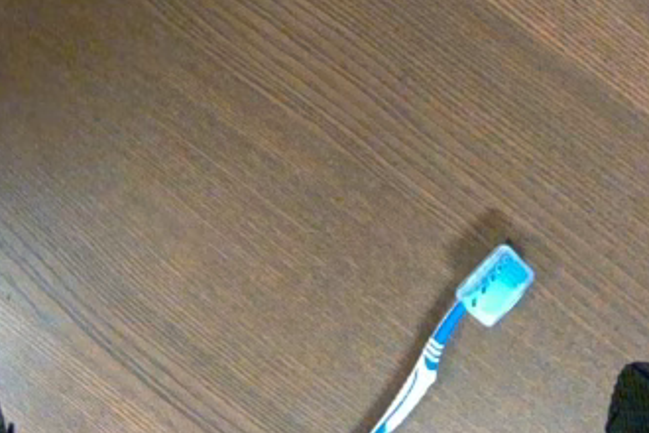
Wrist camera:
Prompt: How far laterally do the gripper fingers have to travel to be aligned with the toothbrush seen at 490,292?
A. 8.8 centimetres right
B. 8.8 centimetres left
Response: A

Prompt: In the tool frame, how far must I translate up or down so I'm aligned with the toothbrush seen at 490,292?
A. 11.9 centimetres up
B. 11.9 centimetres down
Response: B

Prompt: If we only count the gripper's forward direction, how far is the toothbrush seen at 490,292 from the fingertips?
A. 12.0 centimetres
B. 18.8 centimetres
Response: B

